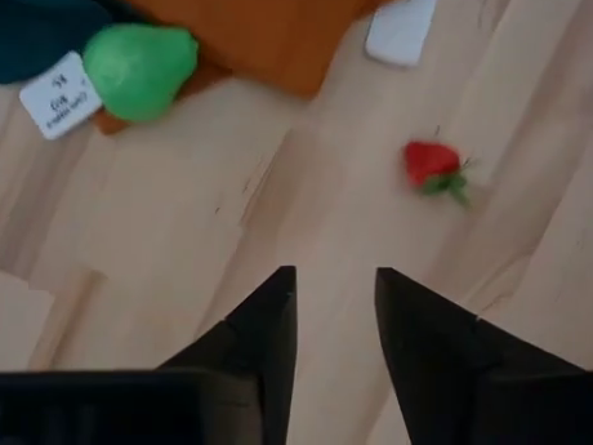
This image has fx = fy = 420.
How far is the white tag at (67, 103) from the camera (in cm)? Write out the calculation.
Physical size ≈ 3.6 cm
Opposite edges: (45, 72), (80, 122)
Size in pixels = √((80 − 45)² + (122 − 72)²) = 61 px
Depth = focal length × physical size / size in pixels = 420 × 3.6 / 61 = 24.8 cm
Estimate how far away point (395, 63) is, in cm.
27.3
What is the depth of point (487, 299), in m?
0.292
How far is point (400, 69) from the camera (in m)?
0.274
